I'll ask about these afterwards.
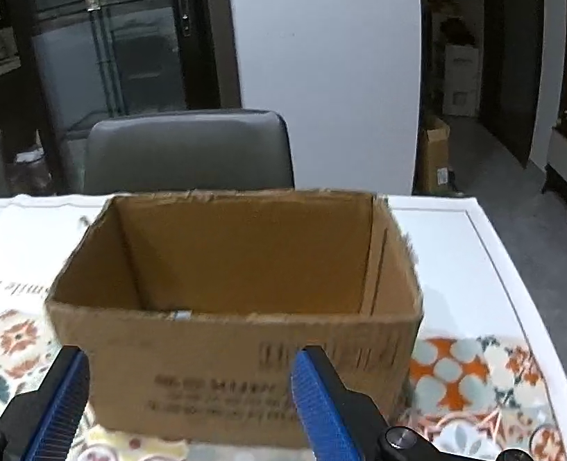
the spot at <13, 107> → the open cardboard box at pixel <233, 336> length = 2.66 meters
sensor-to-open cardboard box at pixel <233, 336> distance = 0.23 meters
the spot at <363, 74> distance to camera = 1.29 meters
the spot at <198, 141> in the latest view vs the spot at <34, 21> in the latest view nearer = The spot at <198, 141> in the latest view
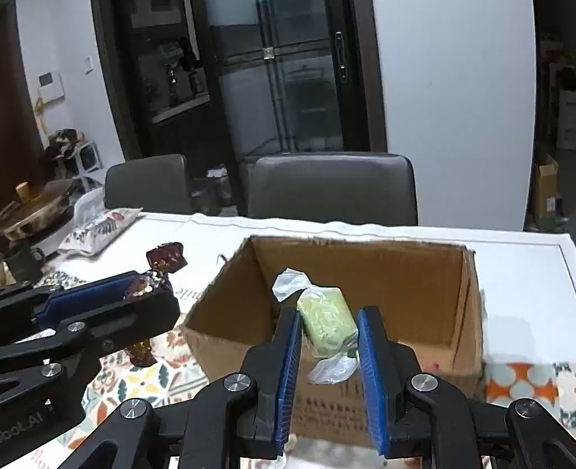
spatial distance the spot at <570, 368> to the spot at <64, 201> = 1.14 meters
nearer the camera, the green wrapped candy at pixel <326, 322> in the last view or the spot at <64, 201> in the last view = The green wrapped candy at pixel <326, 322> in the last view
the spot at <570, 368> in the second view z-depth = 0.28 meters
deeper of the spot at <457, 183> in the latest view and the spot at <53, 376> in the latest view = The spot at <457, 183> in the latest view
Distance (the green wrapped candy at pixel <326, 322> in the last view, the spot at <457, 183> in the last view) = 1.35 meters
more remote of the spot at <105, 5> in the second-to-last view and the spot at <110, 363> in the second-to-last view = The spot at <105, 5> in the second-to-last view
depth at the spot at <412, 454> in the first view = 0.08 meters
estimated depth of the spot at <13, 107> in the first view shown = 2.18 meters
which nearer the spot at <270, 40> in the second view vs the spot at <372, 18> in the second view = The spot at <372, 18> in the second view
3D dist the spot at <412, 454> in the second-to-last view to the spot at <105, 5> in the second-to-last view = 1.60 meters
